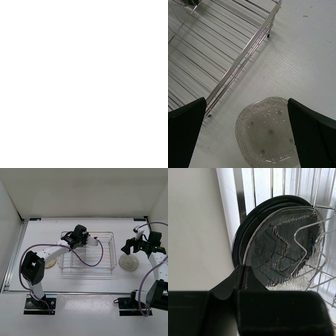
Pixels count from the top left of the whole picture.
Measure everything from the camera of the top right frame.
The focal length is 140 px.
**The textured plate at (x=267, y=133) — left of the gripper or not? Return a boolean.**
false

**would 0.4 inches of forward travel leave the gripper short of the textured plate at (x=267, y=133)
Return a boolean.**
true

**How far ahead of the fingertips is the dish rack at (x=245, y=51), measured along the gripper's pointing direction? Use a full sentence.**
The dish rack at (x=245, y=51) lies ahead of the gripper tips, along the gripper axis, by 105 millimeters.

